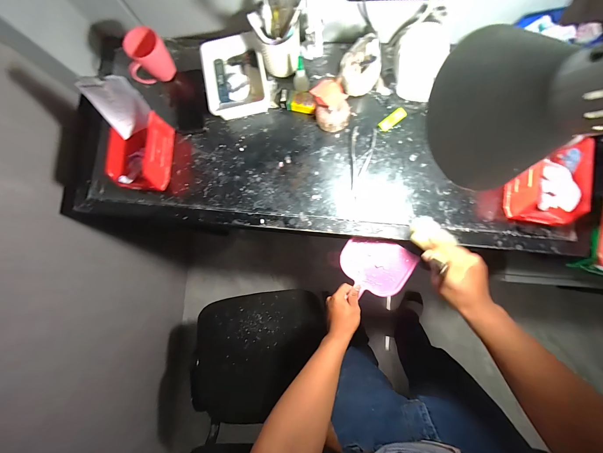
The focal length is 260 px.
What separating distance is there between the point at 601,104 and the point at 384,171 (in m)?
0.44

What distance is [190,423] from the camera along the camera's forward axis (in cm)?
128.3

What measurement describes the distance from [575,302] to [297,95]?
147.2 centimetres

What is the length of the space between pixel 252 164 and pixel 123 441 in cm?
119.5

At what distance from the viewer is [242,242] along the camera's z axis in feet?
4.51

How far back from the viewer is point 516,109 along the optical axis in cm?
22.0

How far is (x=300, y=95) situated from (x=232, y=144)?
207 millimetres

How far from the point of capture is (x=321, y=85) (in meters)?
0.55

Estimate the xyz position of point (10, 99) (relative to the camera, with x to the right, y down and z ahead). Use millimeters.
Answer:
(-730, -319, 645)

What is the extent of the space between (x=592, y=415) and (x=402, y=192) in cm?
44.1

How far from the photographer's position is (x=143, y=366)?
1088 mm

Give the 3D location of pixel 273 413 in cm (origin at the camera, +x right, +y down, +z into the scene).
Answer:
(-4.2, 28.0, 38.5)

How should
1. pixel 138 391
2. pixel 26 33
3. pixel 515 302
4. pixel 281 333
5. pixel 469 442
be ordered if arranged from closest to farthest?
1. pixel 469 442
2. pixel 26 33
3. pixel 281 333
4. pixel 138 391
5. pixel 515 302

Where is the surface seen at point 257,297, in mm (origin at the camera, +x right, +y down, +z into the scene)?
(-155, 248, 895)

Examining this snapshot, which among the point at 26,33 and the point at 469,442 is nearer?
the point at 469,442

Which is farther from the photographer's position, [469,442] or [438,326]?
[438,326]

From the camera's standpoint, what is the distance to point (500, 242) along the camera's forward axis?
0.57 metres

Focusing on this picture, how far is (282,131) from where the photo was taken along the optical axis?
639mm

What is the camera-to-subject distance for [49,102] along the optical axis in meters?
0.64

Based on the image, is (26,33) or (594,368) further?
(594,368)

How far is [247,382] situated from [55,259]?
2.291 feet

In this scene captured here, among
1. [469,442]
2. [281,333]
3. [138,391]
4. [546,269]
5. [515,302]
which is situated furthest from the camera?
[515,302]

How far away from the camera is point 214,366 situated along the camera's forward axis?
0.88 metres
